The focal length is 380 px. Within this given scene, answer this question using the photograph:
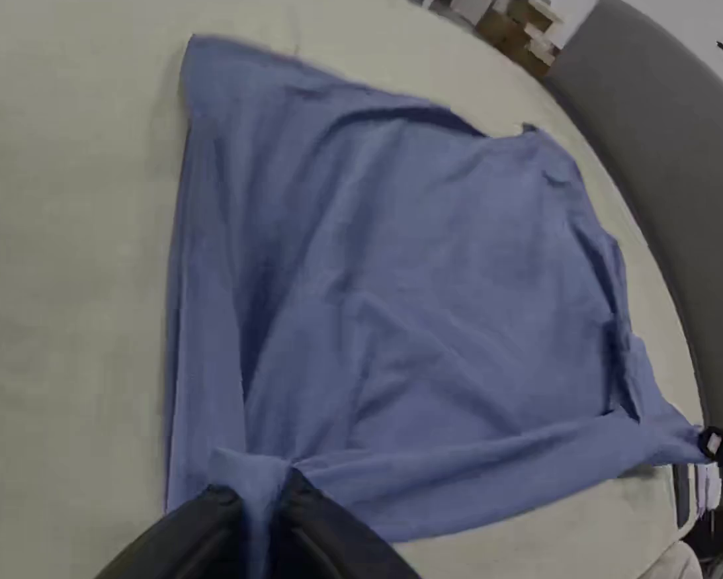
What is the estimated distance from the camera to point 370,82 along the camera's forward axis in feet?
1.467

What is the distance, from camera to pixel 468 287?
322 millimetres

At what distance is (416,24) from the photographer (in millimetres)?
813

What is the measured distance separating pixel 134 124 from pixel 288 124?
13.1 cm

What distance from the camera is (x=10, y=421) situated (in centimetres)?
11.1

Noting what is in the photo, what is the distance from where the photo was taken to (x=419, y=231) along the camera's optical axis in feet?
1.054

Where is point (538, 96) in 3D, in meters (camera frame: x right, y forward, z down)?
(0.577, 1.016, -0.581)

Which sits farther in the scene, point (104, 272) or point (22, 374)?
point (104, 272)

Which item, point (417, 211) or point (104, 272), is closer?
point (104, 272)

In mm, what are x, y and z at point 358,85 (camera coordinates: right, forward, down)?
(8, 413, -243)

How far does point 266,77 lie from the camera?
33.3cm

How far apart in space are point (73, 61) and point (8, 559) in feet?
1.327

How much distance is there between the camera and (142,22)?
0.324 m

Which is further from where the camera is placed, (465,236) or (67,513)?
(465,236)

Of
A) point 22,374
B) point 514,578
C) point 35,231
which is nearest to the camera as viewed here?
point 22,374

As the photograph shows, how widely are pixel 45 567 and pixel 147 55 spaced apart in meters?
0.427

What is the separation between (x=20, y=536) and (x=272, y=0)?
0.740 metres

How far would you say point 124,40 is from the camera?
11.47 inches

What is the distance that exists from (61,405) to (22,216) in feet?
0.408

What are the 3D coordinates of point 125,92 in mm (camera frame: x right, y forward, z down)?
(-189, 248, -175)

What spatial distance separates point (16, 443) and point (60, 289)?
85 millimetres

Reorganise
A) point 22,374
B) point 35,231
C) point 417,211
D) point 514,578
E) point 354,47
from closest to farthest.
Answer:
point 22,374 < point 35,231 < point 514,578 < point 417,211 < point 354,47

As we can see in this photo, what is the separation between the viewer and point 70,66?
238 mm
